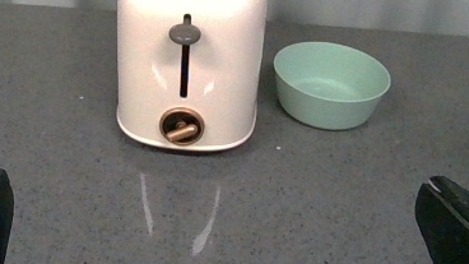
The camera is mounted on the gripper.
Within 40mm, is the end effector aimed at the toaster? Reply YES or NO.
NO.
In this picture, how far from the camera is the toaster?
The camera is 386mm from the toaster.
